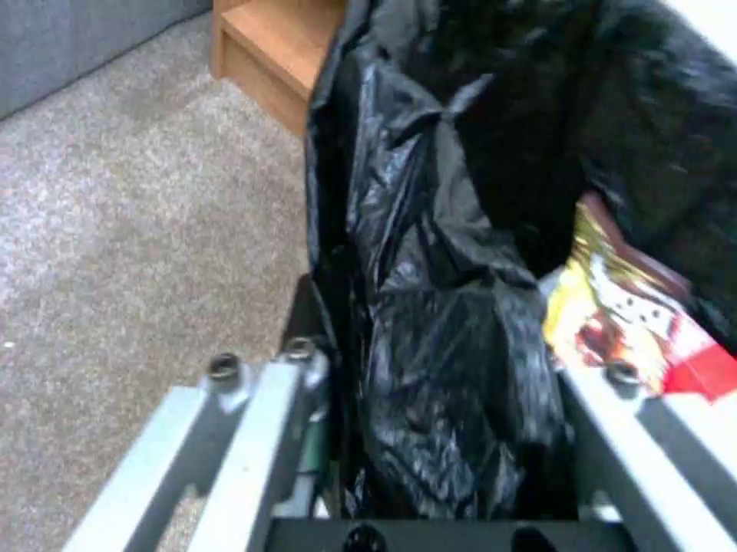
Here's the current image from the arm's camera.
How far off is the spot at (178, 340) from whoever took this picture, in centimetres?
33 centimetres.
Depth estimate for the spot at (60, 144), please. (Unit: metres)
0.37 metres.
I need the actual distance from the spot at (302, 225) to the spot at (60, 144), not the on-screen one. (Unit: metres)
0.25 metres.
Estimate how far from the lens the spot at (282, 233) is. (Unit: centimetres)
42 centimetres.
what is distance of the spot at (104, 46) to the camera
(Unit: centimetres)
42 centimetres.
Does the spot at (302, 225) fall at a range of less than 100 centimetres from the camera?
Yes.
